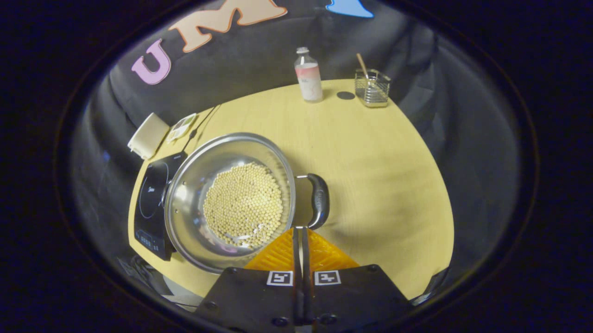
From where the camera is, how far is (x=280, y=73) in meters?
0.448

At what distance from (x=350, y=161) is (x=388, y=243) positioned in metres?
0.187

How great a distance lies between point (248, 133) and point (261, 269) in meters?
0.248

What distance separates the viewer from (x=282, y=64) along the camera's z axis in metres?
0.406

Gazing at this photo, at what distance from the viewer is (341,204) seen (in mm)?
236

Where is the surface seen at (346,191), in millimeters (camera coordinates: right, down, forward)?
(87, 42, 246)

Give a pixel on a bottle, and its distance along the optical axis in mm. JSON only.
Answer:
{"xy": [309, 76], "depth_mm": 319}

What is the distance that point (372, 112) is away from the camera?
0.339 metres

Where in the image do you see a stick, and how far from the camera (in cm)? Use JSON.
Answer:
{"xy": [362, 65], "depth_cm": 28.9}

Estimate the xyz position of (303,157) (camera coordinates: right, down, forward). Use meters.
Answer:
(0.013, -0.028, 0.303)

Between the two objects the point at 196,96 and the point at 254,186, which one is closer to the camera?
the point at 254,186

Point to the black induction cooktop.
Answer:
(150, 203)

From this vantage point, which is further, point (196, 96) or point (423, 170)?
point (196, 96)

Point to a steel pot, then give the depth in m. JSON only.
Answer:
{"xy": [185, 203], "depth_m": 0.255}

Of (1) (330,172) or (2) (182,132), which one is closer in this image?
(1) (330,172)

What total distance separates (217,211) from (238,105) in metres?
0.446

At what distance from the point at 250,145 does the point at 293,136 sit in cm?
11.6

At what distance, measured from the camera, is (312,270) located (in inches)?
2.86

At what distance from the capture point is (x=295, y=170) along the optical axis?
0.949ft

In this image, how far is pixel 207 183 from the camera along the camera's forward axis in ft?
0.990

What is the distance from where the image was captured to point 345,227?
0.698 ft
